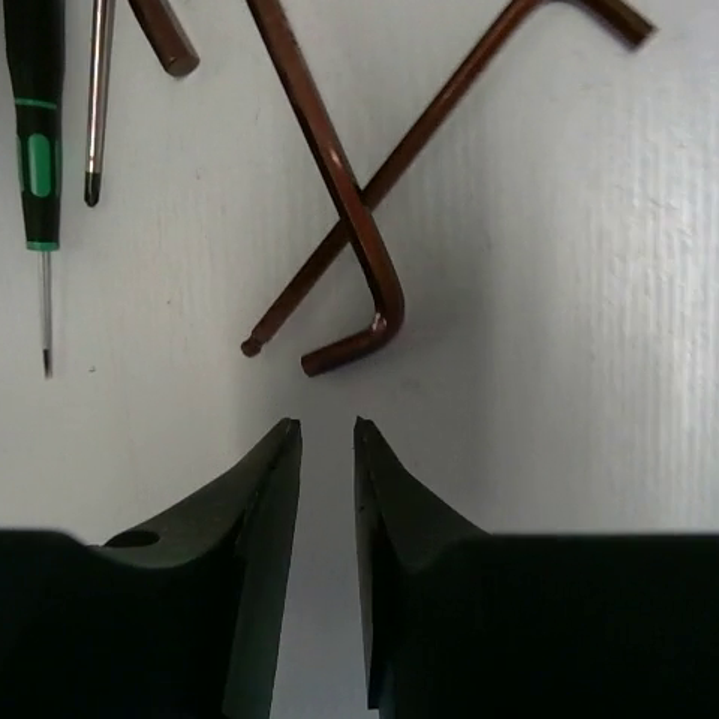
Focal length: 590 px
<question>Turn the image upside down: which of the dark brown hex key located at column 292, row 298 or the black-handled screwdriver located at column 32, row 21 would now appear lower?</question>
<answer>the black-handled screwdriver</answer>
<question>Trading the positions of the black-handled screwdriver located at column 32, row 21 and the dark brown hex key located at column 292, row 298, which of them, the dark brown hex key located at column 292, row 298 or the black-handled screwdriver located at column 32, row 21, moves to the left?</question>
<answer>the dark brown hex key</answer>
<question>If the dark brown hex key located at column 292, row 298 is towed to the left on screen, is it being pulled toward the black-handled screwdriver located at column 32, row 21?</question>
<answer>yes</answer>
